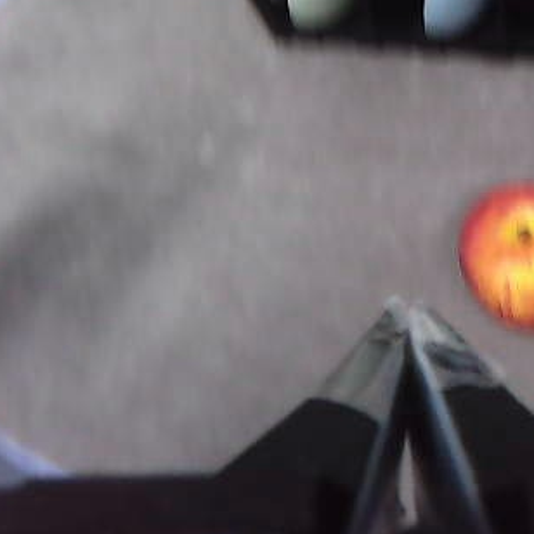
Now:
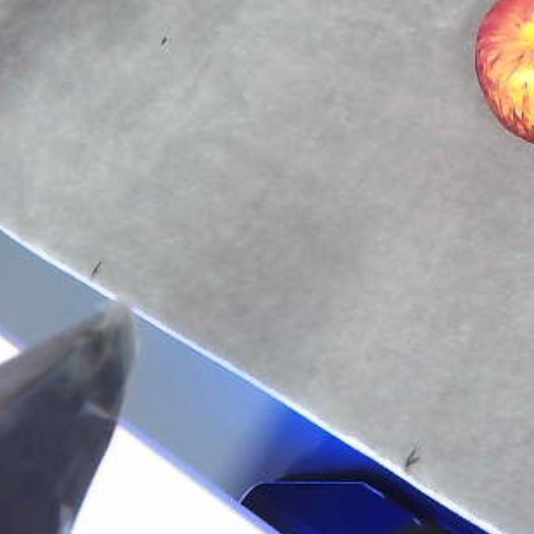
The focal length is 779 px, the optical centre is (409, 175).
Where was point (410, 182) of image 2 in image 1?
hidden
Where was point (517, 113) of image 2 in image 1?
[501, 302]
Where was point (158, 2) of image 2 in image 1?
[163, 221]
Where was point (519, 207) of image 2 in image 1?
hidden
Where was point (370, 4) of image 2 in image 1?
[360, 212]
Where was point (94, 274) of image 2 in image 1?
hidden
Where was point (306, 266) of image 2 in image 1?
hidden
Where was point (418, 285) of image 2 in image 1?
hidden
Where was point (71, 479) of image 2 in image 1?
on the gripper
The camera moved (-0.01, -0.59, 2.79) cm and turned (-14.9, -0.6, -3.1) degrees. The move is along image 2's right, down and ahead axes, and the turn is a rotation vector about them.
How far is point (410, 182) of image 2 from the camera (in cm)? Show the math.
Match in image 1: hidden, so can't triangulate
Depth ≈ 41.6 cm
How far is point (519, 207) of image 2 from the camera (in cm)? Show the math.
Match in image 1: hidden, so can't triangulate
Depth ≈ 39.3 cm
